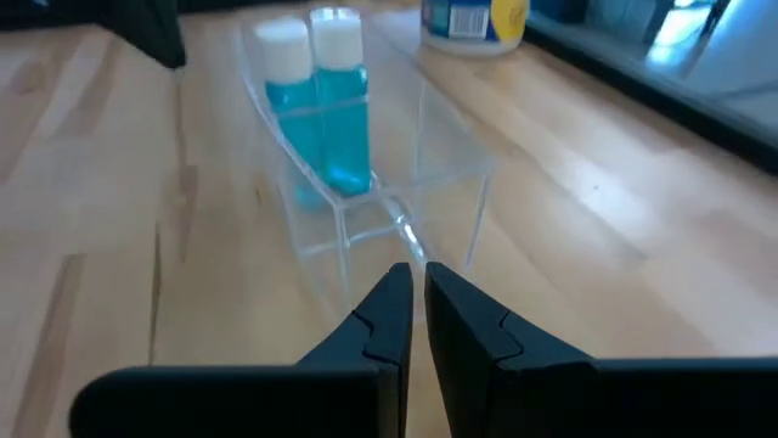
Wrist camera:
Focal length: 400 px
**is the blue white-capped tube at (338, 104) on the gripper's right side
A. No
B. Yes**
A.

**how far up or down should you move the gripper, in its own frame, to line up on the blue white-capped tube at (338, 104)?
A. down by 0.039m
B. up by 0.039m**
B.

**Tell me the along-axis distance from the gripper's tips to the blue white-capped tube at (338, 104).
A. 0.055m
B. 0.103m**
B.

